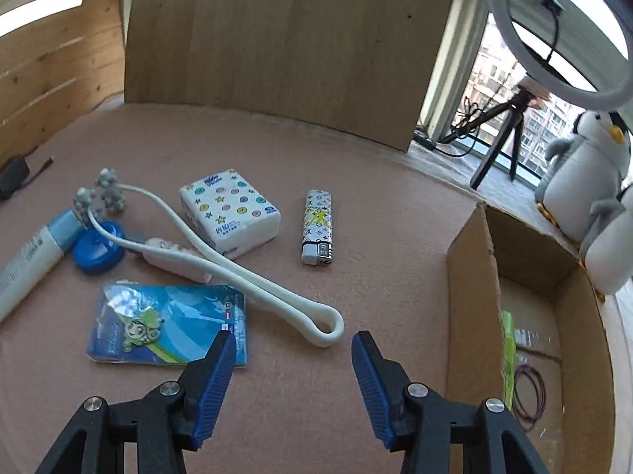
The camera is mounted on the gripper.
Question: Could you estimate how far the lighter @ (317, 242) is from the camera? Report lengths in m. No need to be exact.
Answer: approximately 0.21m

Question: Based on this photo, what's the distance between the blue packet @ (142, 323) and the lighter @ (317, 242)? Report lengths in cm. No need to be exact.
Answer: approximately 14cm

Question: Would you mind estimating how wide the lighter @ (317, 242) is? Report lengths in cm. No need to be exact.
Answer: approximately 2cm

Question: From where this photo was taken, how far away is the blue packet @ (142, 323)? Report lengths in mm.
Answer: approximately 158mm

